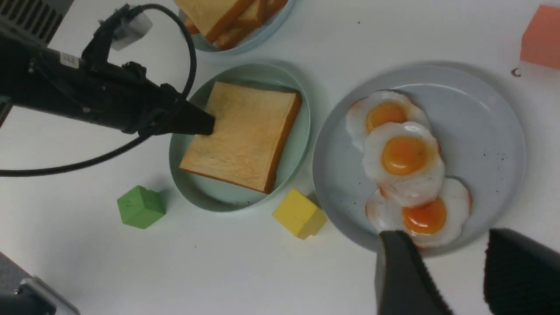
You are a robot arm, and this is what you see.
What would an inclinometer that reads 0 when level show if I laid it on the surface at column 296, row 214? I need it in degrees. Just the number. 1
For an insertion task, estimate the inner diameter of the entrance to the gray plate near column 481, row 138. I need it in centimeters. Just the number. 17.7
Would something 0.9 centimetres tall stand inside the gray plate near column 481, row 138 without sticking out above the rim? Yep.
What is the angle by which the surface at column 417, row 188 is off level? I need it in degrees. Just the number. 8
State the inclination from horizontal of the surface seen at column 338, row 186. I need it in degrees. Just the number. 9
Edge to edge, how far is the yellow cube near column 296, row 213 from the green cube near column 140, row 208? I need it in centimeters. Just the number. 16.5
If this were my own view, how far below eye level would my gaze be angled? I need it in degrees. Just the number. 56
